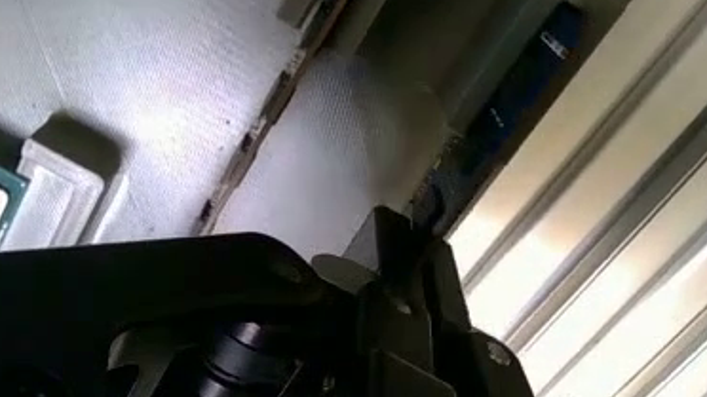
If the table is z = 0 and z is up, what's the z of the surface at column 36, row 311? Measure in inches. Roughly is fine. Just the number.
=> 3
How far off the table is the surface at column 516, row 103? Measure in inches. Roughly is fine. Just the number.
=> 1
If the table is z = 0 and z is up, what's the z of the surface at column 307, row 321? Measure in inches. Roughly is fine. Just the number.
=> 3
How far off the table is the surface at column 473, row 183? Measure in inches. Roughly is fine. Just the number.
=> 1
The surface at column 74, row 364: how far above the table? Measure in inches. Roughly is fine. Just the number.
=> 4
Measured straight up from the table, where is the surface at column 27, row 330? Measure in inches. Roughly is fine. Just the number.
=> 4
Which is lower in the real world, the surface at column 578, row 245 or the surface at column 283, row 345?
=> surface at column 578, row 245
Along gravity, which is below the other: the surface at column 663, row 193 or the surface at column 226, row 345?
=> surface at column 663, row 193
